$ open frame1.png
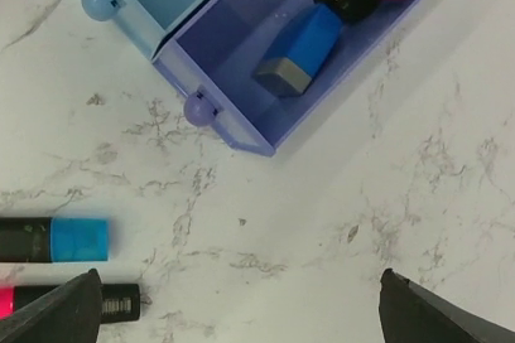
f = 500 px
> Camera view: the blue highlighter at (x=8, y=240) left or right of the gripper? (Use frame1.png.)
left
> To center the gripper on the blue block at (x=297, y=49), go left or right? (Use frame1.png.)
right
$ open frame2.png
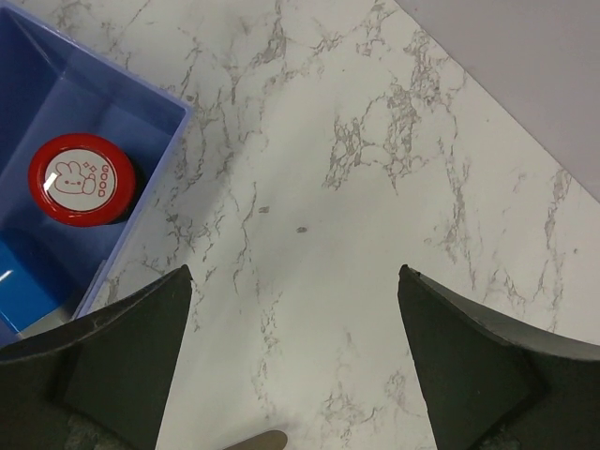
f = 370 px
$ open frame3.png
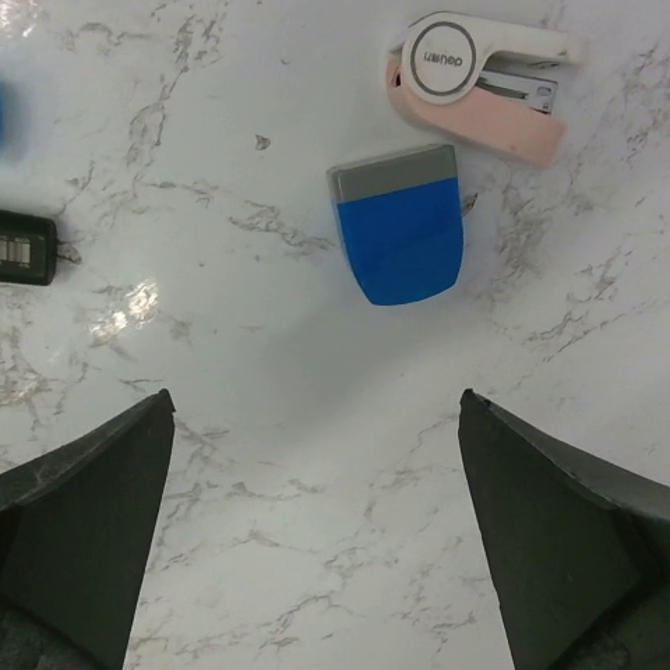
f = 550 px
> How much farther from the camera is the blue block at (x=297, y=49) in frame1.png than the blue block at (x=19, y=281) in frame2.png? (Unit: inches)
4.5
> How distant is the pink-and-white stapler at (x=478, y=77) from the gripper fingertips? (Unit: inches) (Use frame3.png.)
4.8
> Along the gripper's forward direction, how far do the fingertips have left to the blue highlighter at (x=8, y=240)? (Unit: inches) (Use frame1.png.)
3.6
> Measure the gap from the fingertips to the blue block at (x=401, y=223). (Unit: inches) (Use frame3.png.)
3.1
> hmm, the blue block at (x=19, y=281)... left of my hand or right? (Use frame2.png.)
left
